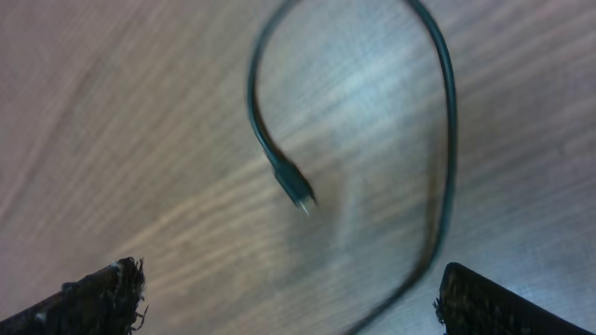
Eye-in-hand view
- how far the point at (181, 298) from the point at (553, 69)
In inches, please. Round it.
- 10 inches
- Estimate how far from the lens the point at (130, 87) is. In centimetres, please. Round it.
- 20 centimetres
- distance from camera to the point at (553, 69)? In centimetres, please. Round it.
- 13 centimetres
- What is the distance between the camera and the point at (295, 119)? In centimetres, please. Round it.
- 17 centimetres
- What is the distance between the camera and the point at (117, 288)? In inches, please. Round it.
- 3 inches
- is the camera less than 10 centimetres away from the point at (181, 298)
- no
